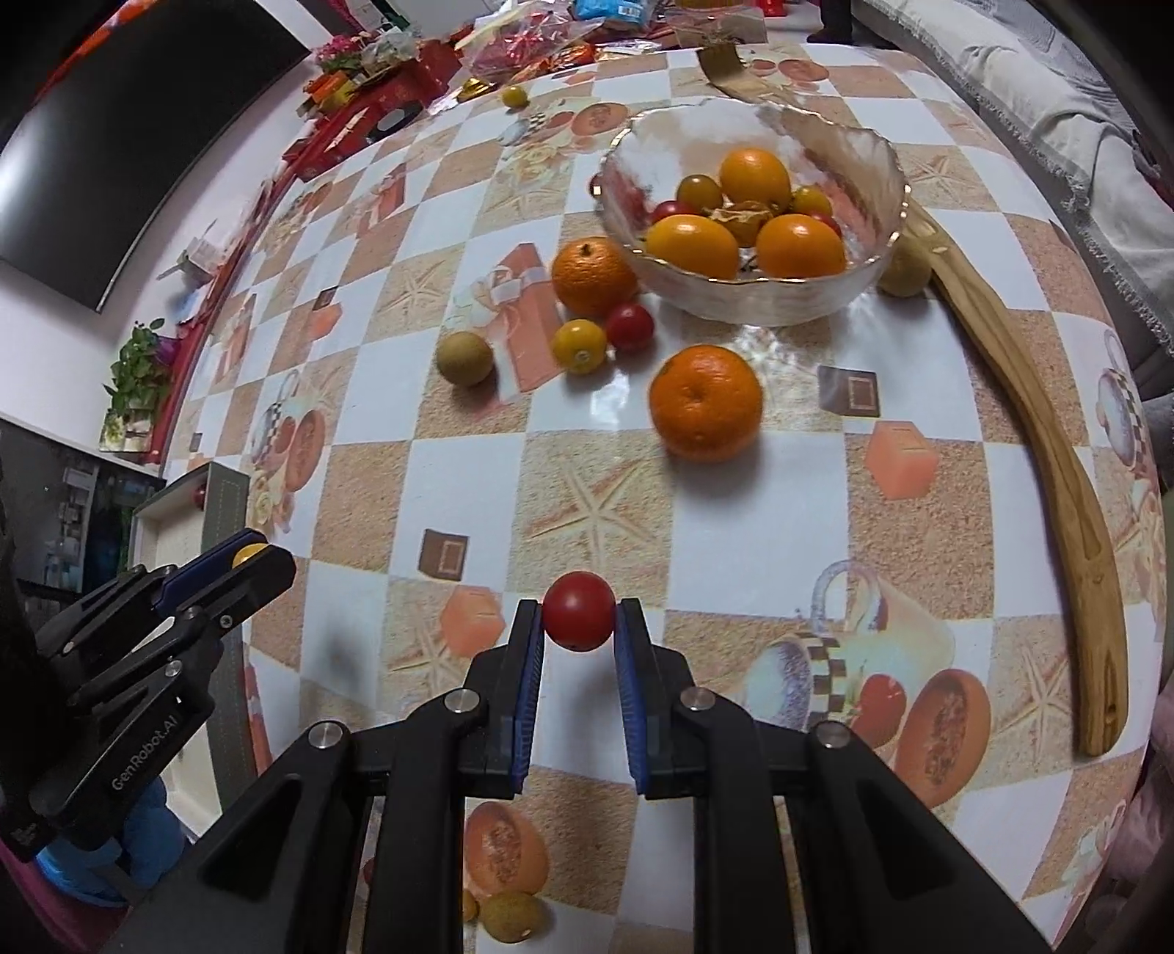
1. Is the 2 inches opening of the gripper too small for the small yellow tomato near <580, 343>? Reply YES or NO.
NO.
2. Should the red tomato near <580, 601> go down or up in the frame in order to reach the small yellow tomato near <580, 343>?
up
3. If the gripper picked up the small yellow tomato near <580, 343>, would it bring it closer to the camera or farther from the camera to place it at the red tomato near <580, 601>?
closer
